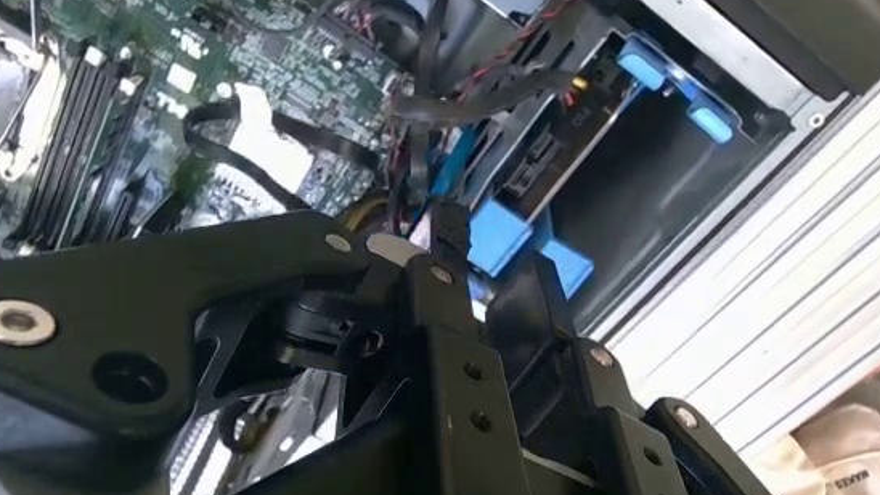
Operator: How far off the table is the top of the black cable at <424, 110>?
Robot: 18.6 cm
